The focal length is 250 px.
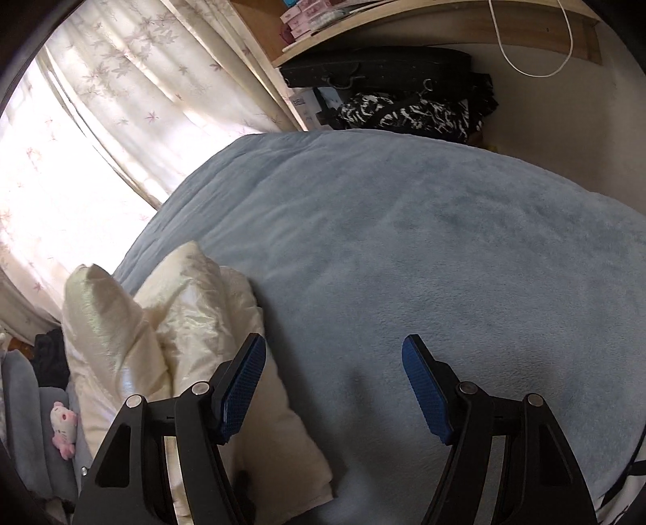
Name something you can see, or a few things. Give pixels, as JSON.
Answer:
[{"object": "pink plush toy", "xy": [65, 428]}, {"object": "blanket", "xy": [403, 242]}, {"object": "jacket", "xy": [169, 323]}, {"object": "wooden desk", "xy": [403, 24]}]

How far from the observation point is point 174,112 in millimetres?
1062

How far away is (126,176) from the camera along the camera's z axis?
1065 millimetres

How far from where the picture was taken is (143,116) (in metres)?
0.95
